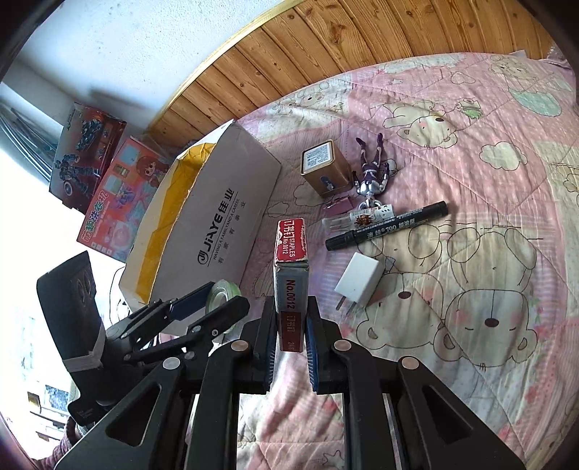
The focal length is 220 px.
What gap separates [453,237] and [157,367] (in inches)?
8.99

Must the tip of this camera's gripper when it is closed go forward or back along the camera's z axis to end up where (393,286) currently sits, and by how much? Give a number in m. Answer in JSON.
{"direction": "forward", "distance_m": 0.056}

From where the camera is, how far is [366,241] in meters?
0.22

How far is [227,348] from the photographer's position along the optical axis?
75 millimetres

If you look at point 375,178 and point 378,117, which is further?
point 378,117

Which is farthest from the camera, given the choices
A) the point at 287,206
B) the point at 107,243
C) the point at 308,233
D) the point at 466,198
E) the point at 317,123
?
the point at 107,243

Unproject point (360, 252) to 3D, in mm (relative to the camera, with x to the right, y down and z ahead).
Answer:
(73, 7, 219)

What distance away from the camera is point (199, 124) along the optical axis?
0.66m

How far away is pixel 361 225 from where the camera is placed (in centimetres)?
22.5

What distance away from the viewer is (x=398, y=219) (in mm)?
194

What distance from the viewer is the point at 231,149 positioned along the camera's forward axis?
0.28 m

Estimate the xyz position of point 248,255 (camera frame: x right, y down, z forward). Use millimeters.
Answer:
(-59, 14, 316)

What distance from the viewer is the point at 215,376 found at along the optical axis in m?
0.06

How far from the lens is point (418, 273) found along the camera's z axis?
17.5cm

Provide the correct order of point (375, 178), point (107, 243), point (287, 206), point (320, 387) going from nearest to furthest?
point (320, 387) < point (375, 178) < point (287, 206) < point (107, 243)

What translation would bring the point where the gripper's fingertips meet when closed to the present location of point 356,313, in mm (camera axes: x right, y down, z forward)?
(62, 27, 67)

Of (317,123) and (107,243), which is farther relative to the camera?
(107,243)

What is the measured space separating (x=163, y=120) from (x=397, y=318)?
920 mm

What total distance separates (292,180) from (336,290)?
0.646 ft

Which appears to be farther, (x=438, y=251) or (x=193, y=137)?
(x=193, y=137)

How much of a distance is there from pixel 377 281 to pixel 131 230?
899 mm

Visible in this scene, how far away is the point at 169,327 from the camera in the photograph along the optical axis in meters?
0.22

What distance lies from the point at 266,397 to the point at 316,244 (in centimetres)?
18.7

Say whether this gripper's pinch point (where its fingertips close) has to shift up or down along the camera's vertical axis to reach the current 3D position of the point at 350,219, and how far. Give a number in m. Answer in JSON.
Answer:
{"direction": "up", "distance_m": 0.065}

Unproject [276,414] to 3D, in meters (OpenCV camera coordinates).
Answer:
(-0.014, 0.181, 0.187)

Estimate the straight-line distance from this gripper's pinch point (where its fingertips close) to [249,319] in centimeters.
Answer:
16.0

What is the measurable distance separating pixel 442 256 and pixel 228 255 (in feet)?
0.82
